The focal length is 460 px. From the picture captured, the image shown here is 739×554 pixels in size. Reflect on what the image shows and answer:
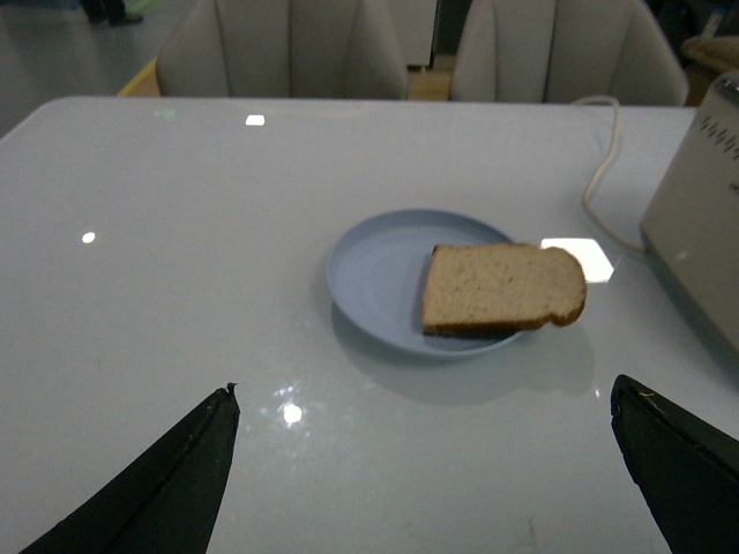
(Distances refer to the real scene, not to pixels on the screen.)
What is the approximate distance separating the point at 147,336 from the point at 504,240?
345 mm

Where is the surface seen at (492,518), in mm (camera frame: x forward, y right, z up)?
(293, 78, -151)

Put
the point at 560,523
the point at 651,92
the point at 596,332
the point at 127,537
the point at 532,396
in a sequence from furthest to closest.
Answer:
the point at 651,92, the point at 596,332, the point at 532,396, the point at 560,523, the point at 127,537

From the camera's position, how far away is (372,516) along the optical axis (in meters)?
0.292

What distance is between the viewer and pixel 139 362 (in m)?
0.374

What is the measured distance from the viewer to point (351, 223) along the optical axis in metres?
0.521

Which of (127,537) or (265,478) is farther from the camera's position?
(265,478)

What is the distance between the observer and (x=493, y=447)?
32.9 cm

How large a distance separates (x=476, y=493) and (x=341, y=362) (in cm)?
14.1

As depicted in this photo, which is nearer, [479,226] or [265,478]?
[265,478]

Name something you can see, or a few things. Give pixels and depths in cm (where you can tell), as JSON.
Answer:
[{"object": "bread", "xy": [502, 290], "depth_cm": 39.5}, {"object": "pale cord", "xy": [601, 173]}, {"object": "toaster", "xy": [704, 231]}, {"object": "plate", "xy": [375, 271], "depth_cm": 45.9}]

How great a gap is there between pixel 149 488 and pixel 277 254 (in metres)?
0.417

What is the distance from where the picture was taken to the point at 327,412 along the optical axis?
0.346m

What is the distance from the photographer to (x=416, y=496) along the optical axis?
0.302 metres

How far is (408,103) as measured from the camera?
786 mm

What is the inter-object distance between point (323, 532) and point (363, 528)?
25mm

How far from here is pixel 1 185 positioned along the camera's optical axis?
559 millimetres

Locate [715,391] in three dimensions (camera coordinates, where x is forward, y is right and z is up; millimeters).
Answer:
(370, 280, -88)
